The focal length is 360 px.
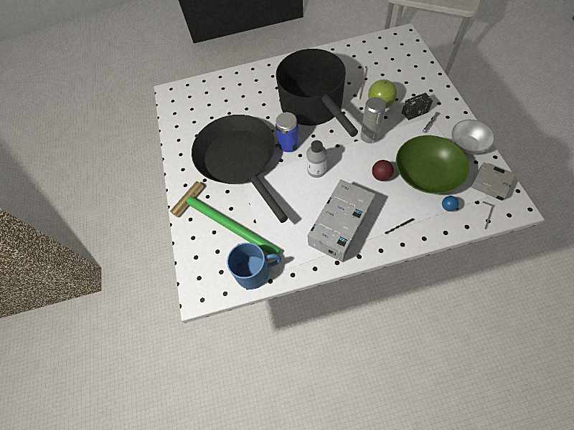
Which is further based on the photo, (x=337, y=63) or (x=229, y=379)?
(x=229, y=379)

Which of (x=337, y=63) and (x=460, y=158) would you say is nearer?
(x=460, y=158)

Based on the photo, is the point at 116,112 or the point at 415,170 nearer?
the point at 415,170

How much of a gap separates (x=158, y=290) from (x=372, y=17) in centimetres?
220.4

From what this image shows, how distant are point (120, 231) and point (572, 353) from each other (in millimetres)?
2078

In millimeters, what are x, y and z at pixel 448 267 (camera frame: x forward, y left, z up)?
(1603, -727, -238)

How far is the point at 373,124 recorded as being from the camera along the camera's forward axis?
0.951 metres

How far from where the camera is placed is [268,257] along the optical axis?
810 mm

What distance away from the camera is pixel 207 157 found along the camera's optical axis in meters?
1.046

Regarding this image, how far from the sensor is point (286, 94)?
39.28 inches

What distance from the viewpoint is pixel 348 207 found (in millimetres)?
867

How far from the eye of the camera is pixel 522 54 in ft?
7.085

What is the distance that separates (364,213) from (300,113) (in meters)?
0.374

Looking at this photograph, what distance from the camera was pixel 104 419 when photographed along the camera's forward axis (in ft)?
4.697

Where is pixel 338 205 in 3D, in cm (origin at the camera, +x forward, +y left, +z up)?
(87.2, -12.6, 2.4)

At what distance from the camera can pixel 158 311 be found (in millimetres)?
1615

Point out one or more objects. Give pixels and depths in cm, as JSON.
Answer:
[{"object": "box", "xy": [493, 181], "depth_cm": 91.2}, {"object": "mug", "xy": [249, 264], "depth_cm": 88.4}, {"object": "bowl", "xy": [432, 164], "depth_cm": 97.5}, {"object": "hammer", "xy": [219, 218], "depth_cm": 92.5}]

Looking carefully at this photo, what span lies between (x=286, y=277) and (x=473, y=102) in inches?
69.16
